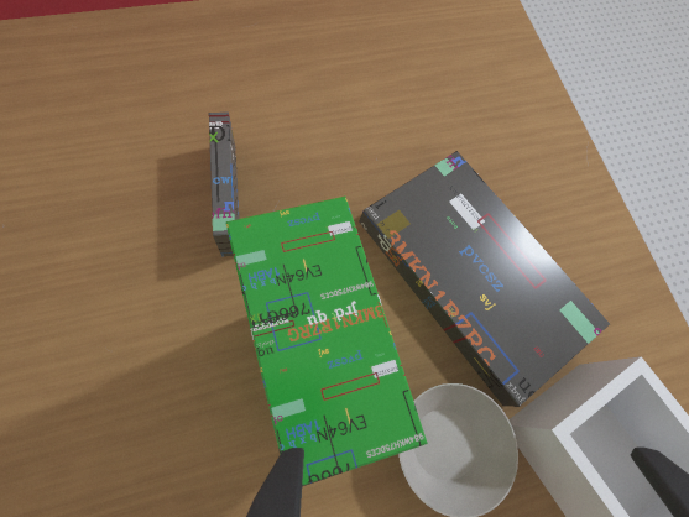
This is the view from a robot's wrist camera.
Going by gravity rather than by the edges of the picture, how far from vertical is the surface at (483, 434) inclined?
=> About 35°
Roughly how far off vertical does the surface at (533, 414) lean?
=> About 0°
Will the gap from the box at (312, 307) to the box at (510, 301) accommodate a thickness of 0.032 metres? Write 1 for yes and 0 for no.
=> 1
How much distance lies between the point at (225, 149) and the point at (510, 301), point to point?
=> About 0.253 metres
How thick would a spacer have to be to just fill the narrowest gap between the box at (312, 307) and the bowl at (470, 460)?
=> About 0.028 metres
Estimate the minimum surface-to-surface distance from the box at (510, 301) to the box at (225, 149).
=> About 0.102 metres
